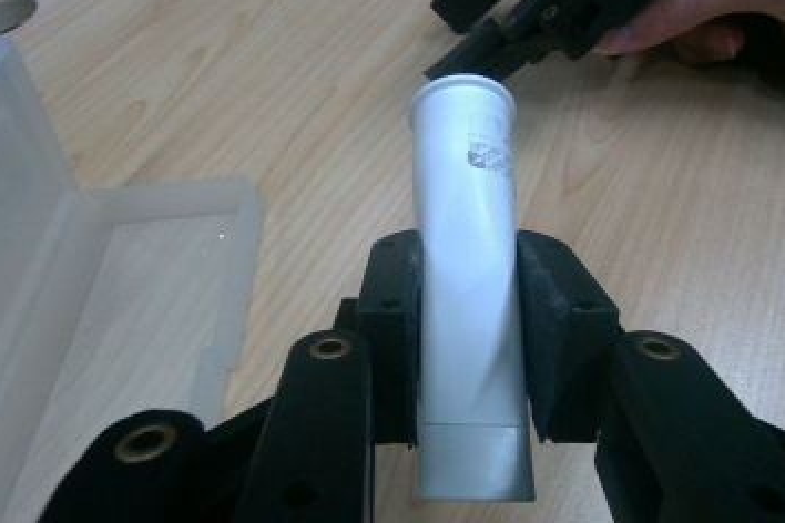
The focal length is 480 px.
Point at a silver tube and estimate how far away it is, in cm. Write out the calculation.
Location: (466, 291)
Endpoints: (423, 288), (518, 287)
Apparent size = √((518 - 423)² + (288 - 287)²) = 95 px
Actual size ≈ 1.8 cm
Depth = focal length × actual size / apparent size = 480 × 1.8 / 95 = 9.1 cm
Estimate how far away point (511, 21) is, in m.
0.184
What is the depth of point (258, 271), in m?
0.190
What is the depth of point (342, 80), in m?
0.248
